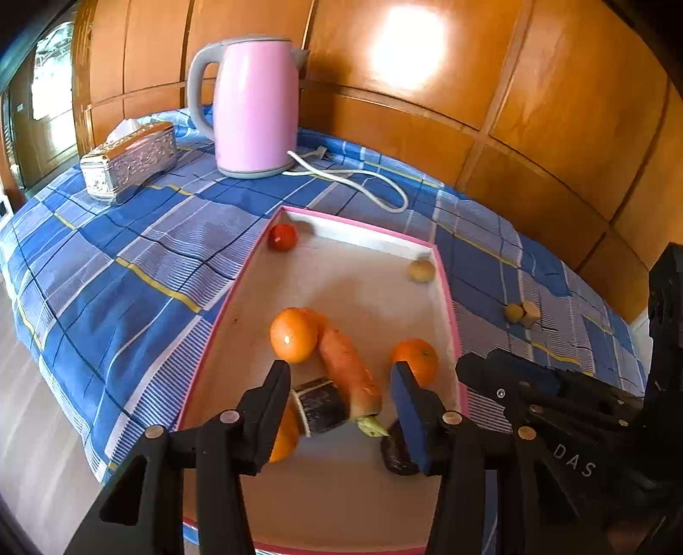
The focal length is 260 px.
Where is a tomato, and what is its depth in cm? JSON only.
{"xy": [282, 237], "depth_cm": 25.5}
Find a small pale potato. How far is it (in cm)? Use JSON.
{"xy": [421, 271], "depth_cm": 27.2}
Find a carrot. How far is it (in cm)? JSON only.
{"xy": [348, 366], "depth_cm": 17.1}
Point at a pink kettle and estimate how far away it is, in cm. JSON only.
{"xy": [255, 106], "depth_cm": 29.5}
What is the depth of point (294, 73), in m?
0.285
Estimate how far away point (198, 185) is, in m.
0.347
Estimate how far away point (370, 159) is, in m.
0.478
